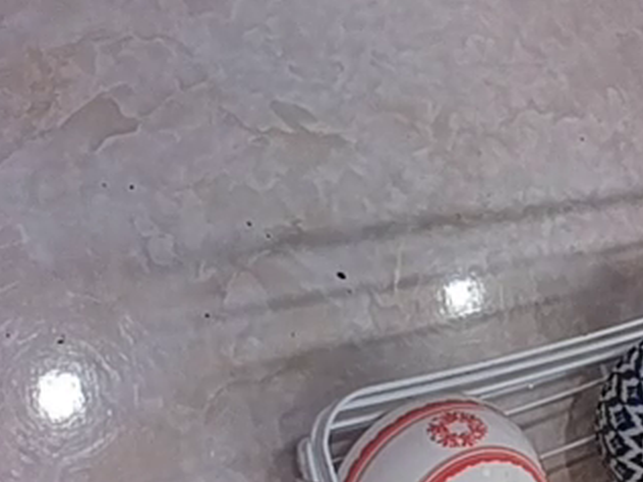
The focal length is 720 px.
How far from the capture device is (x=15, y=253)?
1.110 feet

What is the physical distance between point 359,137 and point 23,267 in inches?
8.10

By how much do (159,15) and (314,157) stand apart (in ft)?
0.41

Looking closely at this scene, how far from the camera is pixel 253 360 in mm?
361

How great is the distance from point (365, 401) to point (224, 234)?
0.14 meters

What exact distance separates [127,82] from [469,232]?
0.719ft

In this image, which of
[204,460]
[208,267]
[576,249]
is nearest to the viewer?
[204,460]

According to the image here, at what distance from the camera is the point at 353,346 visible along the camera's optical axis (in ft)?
1.25

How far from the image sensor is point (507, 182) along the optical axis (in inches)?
17.74

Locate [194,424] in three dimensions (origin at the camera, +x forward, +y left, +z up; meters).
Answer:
(0.342, 0.063, -0.089)

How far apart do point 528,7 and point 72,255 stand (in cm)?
37.7

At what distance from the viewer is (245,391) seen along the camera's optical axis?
35.5 cm

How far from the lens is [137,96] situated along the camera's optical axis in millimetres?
386

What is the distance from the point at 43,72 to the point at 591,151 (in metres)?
0.37

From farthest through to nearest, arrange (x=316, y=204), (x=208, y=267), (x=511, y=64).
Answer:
1. (x=511, y=64)
2. (x=316, y=204)
3. (x=208, y=267)

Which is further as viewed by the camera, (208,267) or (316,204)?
(316,204)

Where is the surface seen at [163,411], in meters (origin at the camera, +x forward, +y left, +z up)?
(0.339, 0.078, -0.083)

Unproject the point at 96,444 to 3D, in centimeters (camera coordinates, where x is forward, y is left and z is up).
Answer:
(32.3, 10.8, -9.6)

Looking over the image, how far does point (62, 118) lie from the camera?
1.208 feet

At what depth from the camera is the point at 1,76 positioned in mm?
363

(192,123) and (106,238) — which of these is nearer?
(106,238)

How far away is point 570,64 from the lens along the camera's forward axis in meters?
0.51

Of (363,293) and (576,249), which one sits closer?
(363,293)
